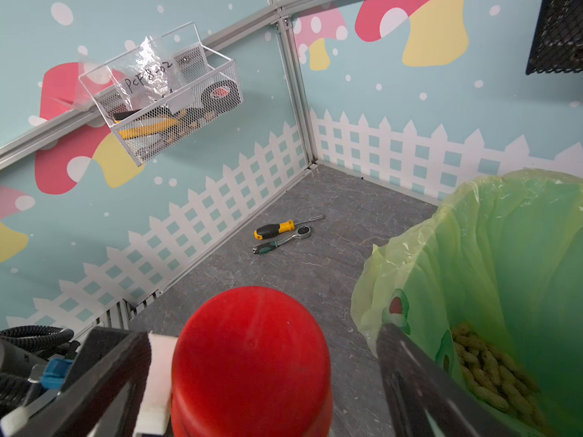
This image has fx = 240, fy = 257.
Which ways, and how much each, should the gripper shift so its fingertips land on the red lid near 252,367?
left by 3 millimetres, down by 3 millimetres and back by 5 millimetres

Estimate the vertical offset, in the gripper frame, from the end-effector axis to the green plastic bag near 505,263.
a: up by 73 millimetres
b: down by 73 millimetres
b

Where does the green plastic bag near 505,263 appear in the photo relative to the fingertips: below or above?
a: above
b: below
a

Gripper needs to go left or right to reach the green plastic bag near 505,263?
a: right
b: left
a

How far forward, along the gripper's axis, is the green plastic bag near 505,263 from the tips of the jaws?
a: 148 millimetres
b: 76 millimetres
a

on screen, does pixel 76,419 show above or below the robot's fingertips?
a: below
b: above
a

